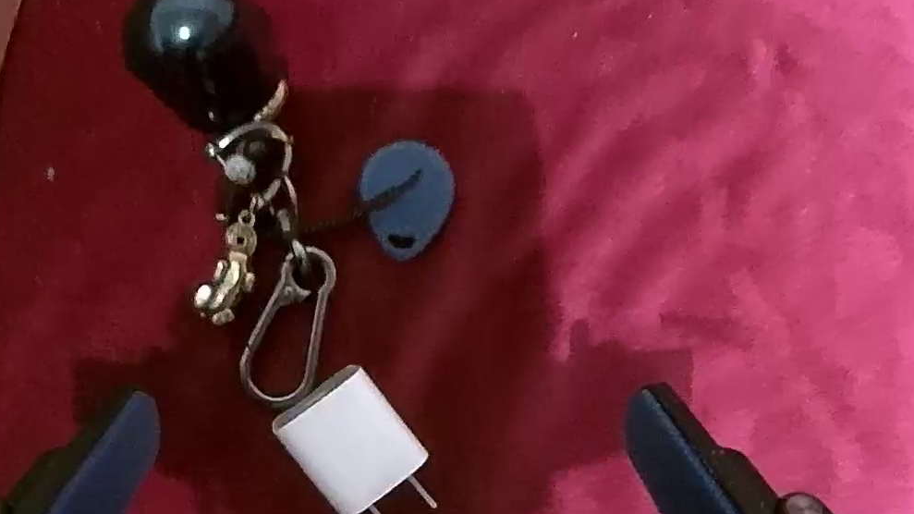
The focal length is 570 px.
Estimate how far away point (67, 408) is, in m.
0.142
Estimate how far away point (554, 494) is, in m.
0.146
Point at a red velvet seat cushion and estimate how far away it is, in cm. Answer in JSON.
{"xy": [670, 43], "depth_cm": 17.9}
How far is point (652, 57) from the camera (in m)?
0.177
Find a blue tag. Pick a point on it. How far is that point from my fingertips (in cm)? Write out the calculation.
Where the fingertips would meet: pixel (400, 379), depth ~ 12.9 cm
Blue tag: pixel (413, 219), depth ~ 15.8 cm
Ahead = object depth - fingertip depth = 15.8 - 12.9 = 2.9 cm
Right of the fingertips ~ 0.4 cm
Down from the fingertips ~ -3.7 cm
Straight-line distance = sqrt(ahead**2 + right**2 + down**2) = sqrt(2.9**2 + 0.4**2 + (-3.7)**2) = 4.7 cm
